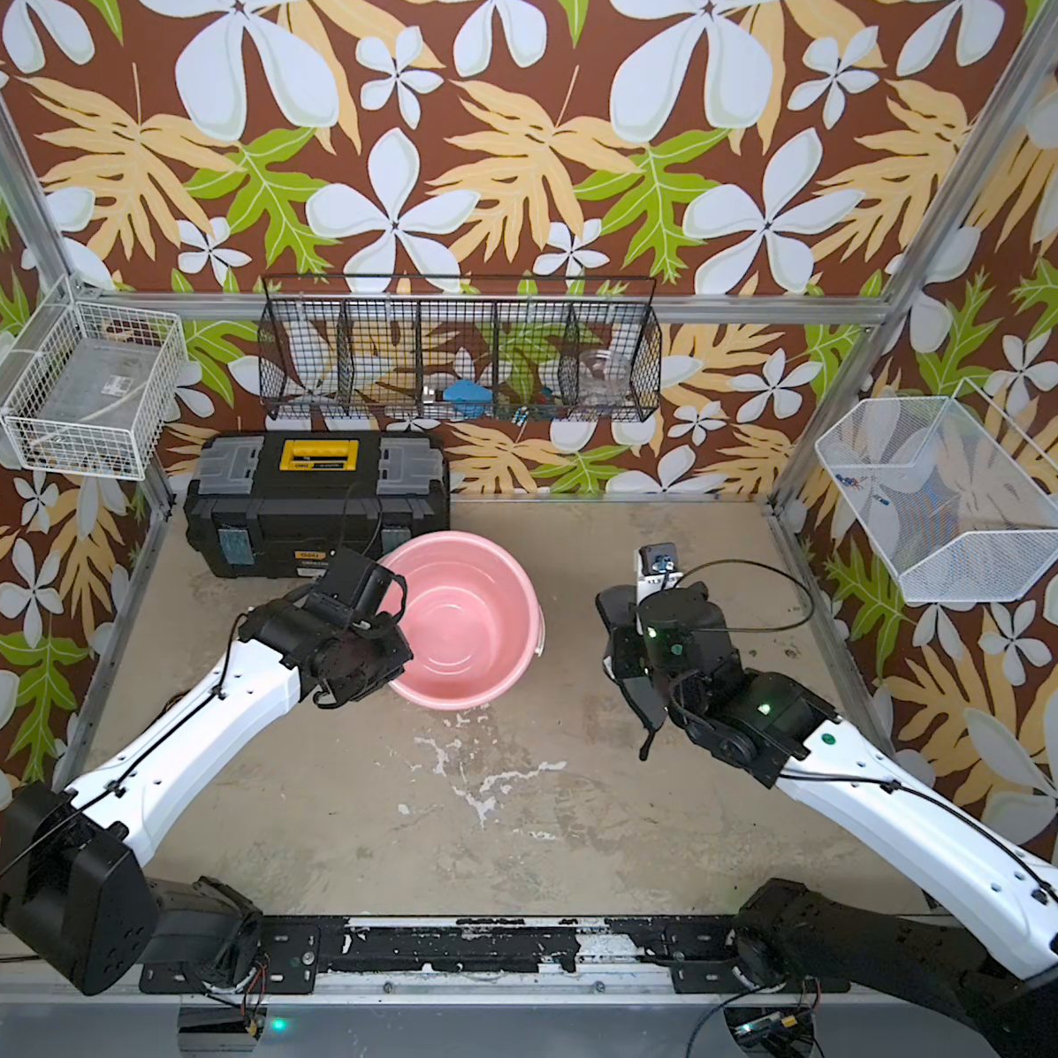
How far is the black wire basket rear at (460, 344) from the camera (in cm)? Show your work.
True size: about 19.2 cm
Edge pixels: (459, 410), (460, 278)
Size in pixels = sqrt((460 - 459)^2 + (410 - 278)^2) = 132 px
Focal length: about 650 px
Distance = focal length * true size / size in pixels = 650 * 19.2 / 132 = 94.5 cm
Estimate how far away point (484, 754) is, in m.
0.918
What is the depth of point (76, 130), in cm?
79.1
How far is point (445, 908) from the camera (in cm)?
79.9
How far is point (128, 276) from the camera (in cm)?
93.3
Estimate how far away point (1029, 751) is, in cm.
73.4
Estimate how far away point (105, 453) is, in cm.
80.1
